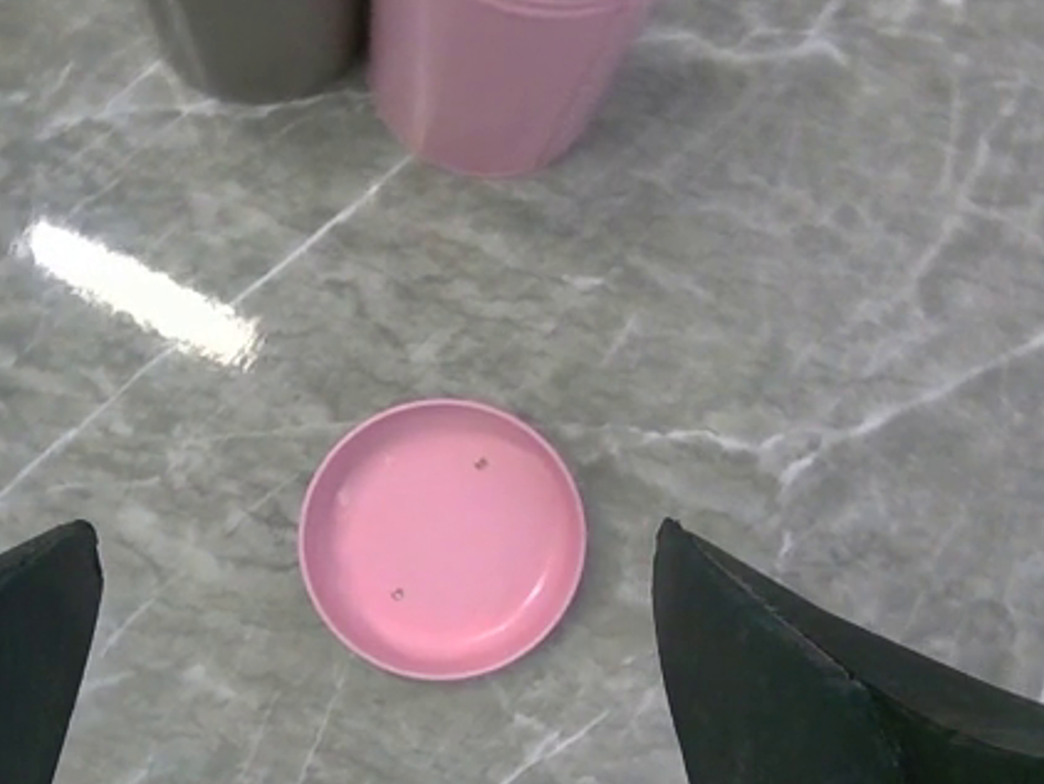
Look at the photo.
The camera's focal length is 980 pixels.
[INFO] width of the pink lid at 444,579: 112 millimetres
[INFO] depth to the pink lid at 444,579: 403 millimetres
